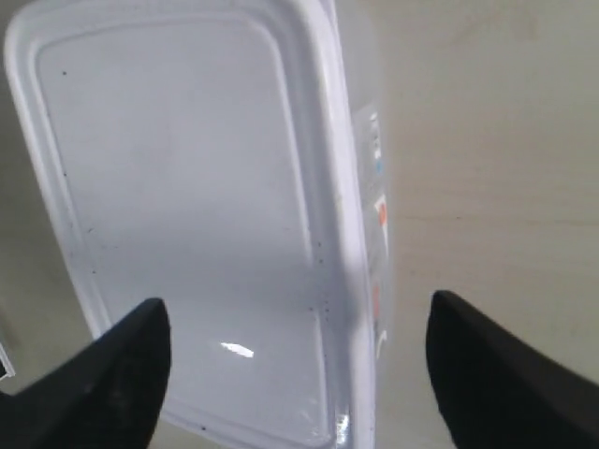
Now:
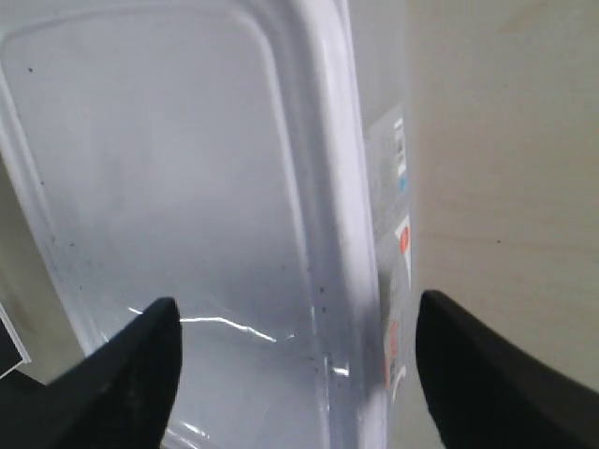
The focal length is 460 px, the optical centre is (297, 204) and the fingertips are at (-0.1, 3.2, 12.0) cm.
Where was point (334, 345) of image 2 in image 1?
[329, 293]
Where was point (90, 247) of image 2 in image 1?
[108, 232]
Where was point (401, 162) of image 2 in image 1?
[376, 148]
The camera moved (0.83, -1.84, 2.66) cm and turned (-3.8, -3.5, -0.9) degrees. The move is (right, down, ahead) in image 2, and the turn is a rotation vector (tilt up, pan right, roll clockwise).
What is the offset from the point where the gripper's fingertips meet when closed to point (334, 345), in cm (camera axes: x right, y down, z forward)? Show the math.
Match in image 1: (329, 293)
Lens distortion: small
Corrected for the turn = (329, 293) rotated by (3.8, 3.5, 0.9) degrees = (356, 263)
Shift in y = 263 - 345 = -82 px
Pixels from centre = 263 - 204 = 59 px
Depth = (focal length * move down - pixels from centre * move ahead) / shift = (460 * (-1.84) - 59 * 2.66) / (-82) = (-846.4 - 156.94) / (-82) = -1003.34 / (-82) = 12.2 cm
Right of the camera = (x - centre x) * depth / focal length = (334 - 297) * 12.2 / 460 = 1.0 cm
Down from the camera = (y - centre y) * depth / focal length = (345 - 204) * 12.2 / 460 = 3.7 cm
From the fingertips = (right, down, depth) - fingertips = (1.0, 3.7, 12.2) - (-0.1, 3.2, 12.0) = (1.1, 0.5, 0.2) cm
Between the fingers? yes
